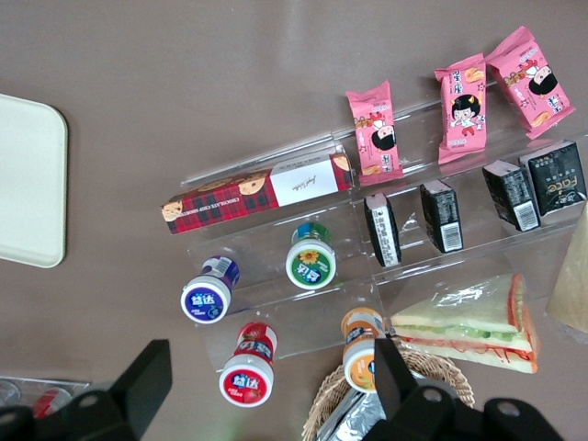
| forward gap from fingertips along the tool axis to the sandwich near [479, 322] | 0.170 m |
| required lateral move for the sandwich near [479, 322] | Right |
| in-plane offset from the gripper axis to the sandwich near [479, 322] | 0.179 m to the right, 0.064 m down |
